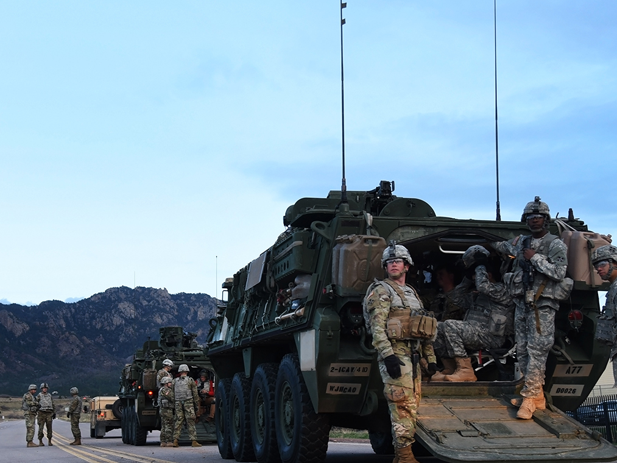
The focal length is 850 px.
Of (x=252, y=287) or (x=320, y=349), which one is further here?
(x=252, y=287)

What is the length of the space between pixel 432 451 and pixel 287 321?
8.67 ft

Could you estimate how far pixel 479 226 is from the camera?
9347 mm

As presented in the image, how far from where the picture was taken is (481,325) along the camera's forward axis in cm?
936

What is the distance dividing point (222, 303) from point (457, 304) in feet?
18.7

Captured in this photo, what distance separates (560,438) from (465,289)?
2589 mm

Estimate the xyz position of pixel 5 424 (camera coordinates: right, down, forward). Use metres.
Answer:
(-24.07, 15.32, 66.14)

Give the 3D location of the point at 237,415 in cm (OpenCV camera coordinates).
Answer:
(-106, 272, 1252)

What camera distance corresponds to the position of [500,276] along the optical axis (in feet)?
31.7

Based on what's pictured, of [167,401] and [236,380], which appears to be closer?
[236,380]

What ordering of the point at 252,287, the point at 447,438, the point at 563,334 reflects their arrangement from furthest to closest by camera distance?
the point at 252,287 → the point at 563,334 → the point at 447,438

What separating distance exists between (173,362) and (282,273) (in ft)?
43.3

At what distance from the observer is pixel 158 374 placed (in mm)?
22463

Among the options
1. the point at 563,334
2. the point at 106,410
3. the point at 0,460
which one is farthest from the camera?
the point at 106,410

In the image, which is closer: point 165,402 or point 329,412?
point 329,412

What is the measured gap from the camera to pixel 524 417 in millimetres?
8182

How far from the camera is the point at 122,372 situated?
25.8 m

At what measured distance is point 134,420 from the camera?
23.2 meters

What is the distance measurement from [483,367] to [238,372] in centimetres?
469

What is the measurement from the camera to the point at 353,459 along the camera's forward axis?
459 inches

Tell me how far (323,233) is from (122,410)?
60.8 feet

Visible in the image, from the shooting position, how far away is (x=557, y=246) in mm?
8559

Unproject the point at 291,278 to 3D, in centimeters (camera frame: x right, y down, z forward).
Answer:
(-20, 55, 994)
